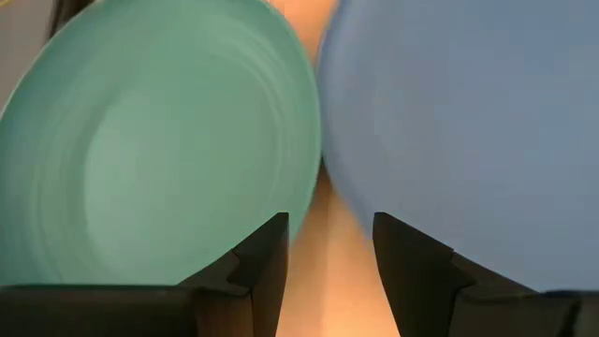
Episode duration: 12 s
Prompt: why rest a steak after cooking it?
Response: Resting lets the juices settle back into the meat so fewer run out when it's cut.

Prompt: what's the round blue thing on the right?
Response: a blue plate

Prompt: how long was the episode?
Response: The episode lasted 12 s.

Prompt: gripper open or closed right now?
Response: The gripper is open, with a gap between its two fingers.

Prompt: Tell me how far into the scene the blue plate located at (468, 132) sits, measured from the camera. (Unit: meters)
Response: Depth: 0.172 m.

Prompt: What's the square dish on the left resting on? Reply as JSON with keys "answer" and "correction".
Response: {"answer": "an orange-tan surface", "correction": "the dish on the left is round, not square"}

